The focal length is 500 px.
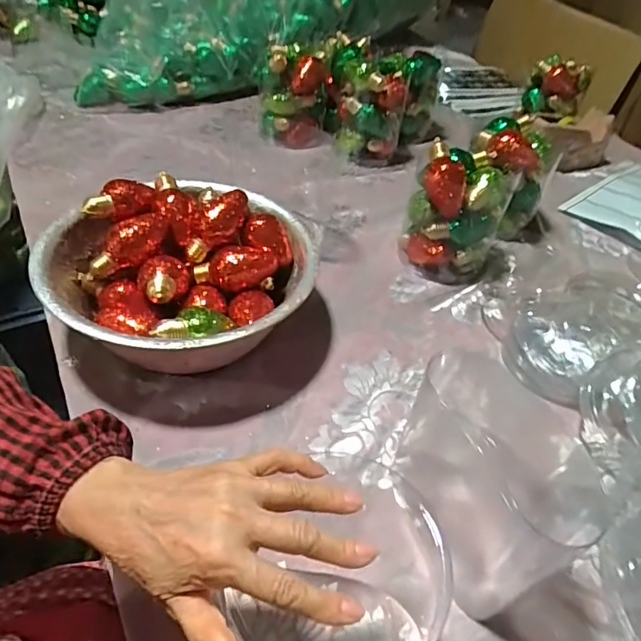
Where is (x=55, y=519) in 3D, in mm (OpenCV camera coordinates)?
(-145, 109, 274)

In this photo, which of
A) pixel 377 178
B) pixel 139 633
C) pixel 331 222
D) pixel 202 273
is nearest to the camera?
pixel 139 633

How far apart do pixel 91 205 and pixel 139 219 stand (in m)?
0.053

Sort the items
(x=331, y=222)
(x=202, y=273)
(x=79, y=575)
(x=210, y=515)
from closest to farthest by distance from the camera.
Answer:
(x=210, y=515)
(x=79, y=575)
(x=202, y=273)
(x=331, y=222)

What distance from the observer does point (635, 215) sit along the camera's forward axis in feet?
2.973

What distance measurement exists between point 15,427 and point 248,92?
1.017 meters

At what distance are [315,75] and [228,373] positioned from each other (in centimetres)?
68.7

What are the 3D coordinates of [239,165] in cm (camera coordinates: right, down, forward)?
(-15.7, -29.8, 96.2)

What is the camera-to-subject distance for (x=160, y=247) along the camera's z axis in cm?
54.3

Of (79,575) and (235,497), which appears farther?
(79,575)

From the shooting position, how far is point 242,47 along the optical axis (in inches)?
48.56

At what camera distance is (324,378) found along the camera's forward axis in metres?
0.556

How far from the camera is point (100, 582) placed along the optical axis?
0.455 meters

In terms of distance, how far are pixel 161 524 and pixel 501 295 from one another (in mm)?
571

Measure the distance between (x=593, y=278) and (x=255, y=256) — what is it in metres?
0.516

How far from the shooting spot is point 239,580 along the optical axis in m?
0.243

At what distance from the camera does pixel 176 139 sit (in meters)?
0.949

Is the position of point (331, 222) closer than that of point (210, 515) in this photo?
No

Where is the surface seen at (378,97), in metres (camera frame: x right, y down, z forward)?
(0.104, -0.401, 0.897)

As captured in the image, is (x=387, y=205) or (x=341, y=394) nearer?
(x=341, y=394)

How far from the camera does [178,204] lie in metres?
0.574

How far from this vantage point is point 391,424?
0.523 metres

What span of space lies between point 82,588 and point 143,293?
0.922 ft
